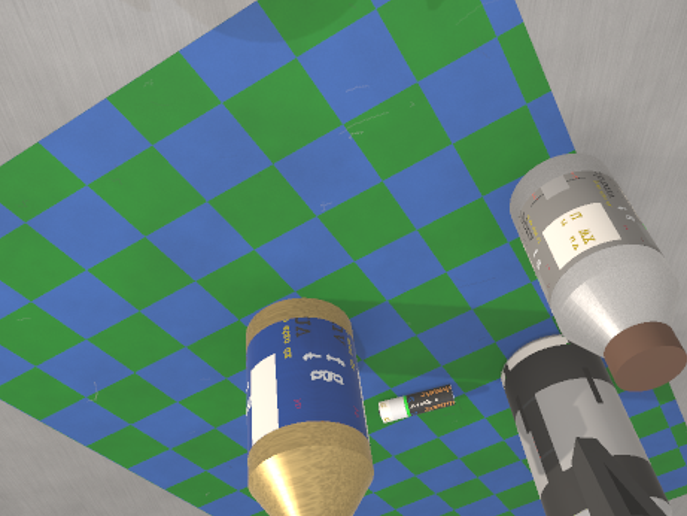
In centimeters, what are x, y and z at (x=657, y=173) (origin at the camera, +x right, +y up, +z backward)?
(16.5, 4.4, -35.9)

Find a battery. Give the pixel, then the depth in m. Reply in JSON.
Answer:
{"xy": [416, 403], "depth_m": 0.456}

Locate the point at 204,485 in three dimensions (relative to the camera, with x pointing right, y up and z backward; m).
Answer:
(-0.103, -0.169, -0.516)

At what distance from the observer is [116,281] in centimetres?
37.0

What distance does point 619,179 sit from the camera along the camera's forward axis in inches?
14.15

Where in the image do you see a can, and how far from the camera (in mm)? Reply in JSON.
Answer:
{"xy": [561, 410], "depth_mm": 398}

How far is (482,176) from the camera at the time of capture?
1.143 feet

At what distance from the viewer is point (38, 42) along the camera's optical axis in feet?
0.926

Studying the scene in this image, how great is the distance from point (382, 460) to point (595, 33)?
0.342m

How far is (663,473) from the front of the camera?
1.934 feet

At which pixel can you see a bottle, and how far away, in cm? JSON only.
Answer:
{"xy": [599, 269], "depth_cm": 28.9}

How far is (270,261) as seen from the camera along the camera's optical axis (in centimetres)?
37.2

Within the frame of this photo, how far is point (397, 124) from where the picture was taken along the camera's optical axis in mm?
323

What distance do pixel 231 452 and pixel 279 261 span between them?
185mm

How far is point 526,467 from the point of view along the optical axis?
0.554m

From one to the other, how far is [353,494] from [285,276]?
121 mm

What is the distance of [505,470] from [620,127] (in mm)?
321
